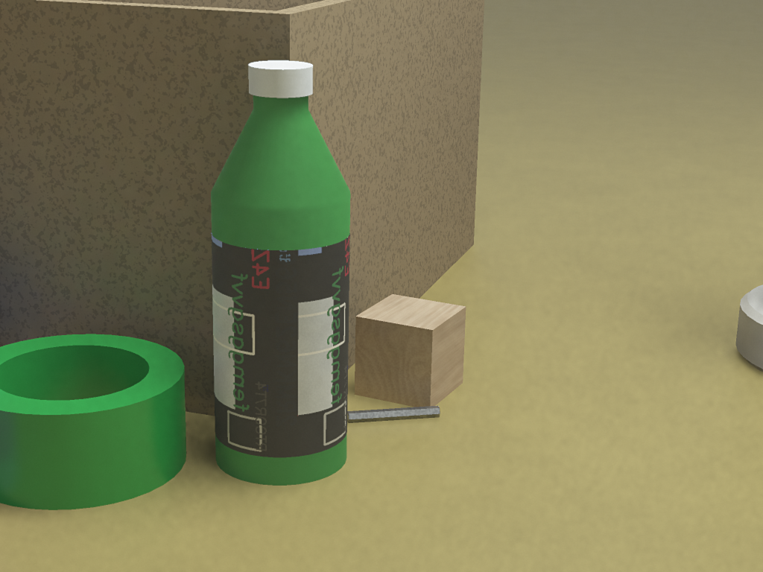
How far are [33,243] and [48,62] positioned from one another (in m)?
0.102

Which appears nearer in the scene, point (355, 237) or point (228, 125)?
point (228, 125)

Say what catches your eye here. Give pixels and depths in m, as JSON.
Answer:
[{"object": "block", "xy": [409, 351], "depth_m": 0.728}]

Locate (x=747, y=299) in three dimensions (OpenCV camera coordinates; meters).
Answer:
(0.232, 0.008, 0.826)

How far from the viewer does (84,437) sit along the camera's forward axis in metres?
0.600

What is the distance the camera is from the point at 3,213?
0.724 meters

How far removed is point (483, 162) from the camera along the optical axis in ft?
4.527

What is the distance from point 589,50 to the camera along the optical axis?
2333 millimetres

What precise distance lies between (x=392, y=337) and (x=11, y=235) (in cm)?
22.0

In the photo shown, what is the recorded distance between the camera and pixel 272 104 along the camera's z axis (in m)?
0.602

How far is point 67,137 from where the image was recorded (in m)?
0.698

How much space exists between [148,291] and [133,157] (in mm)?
74

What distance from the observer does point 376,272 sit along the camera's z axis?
0.822 m

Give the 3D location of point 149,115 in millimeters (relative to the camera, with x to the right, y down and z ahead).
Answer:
(-121, -89, 679)

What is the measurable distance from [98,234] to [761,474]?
371 millimetres

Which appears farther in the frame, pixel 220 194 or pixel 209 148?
pixel 209 148

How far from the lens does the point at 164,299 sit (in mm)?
707

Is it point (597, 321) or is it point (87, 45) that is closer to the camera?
point (87, 45)
